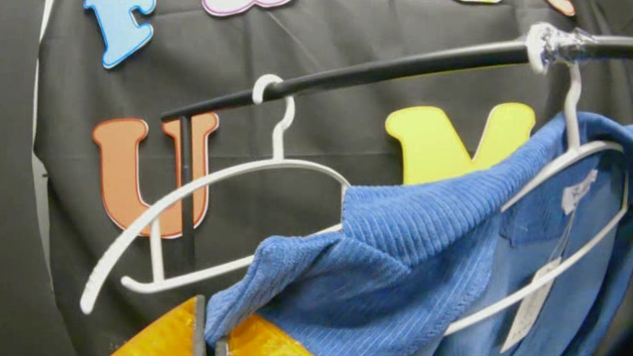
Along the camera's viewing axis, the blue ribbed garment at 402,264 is 0.130 metres out.
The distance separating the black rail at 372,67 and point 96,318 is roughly 0.848 metres.
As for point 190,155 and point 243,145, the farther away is point 243,145.
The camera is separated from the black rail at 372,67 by 0.222 metres.
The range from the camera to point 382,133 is 0.545 metres.
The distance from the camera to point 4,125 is 0.424 metres.
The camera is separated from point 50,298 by 0.502 metres.
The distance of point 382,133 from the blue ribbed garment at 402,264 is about 0.442 metres.
